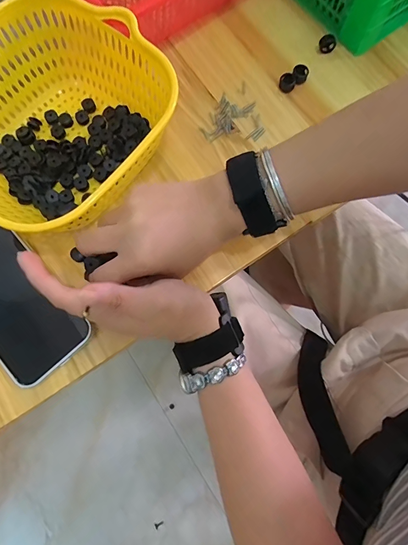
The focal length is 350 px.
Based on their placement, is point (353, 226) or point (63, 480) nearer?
point (353, 226)

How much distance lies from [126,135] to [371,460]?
0.381 metres

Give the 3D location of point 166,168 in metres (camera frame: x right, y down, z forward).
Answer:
(-0.038, -0.107, 0.358)

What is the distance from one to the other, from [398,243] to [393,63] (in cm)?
21.6

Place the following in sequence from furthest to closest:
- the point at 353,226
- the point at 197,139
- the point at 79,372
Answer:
1. the point at 353,226
2. the point at 197,139
3. the point at 79,372

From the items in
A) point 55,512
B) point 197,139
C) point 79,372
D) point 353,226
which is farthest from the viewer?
point 55,512

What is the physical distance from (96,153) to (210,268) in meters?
0.163

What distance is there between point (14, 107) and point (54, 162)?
0.079 m

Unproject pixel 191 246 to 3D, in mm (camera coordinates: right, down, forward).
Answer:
(-10, -20, 262)

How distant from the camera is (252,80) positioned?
38.2 centimetres

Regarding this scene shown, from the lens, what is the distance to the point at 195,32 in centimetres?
39.9

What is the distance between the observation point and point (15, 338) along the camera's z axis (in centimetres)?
34.8

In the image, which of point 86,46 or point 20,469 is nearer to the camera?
point 86,46

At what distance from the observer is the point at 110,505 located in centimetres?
95.1

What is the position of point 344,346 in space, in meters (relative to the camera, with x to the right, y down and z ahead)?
(0.160, 0.084, 0.396)

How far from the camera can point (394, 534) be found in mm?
216

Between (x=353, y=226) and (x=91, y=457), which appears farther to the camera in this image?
(x=91, y=457)

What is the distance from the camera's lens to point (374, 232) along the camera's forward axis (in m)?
0.482

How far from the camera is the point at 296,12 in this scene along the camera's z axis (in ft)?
1.312

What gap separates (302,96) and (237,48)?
3.67 inches

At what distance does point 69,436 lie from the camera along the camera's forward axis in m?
0.977

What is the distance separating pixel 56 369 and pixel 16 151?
21.8 centimetres

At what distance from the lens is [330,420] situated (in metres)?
0.350
